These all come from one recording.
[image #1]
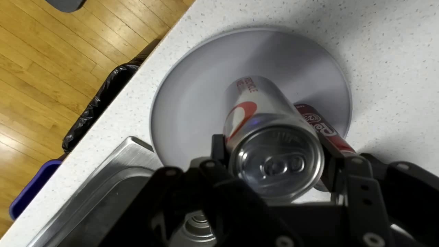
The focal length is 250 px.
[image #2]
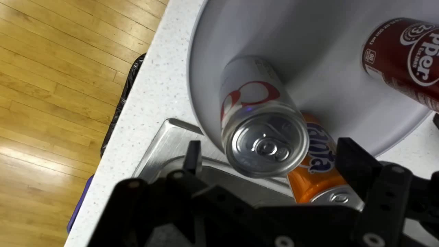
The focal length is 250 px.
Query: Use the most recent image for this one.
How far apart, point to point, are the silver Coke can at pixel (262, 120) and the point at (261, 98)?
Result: Around 1.6 centimetres.
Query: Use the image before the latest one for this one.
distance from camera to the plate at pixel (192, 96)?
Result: Around 31.3 centimetres.
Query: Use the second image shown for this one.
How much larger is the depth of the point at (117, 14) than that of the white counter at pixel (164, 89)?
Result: Around 74.2 centimetres.
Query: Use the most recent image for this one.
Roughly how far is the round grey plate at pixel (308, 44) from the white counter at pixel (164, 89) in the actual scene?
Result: Around 14.4 centimetres.
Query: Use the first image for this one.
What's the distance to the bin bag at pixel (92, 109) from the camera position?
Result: Around 69.8 centimetres.
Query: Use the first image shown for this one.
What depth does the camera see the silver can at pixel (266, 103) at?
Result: Around 16.2 centimetres.
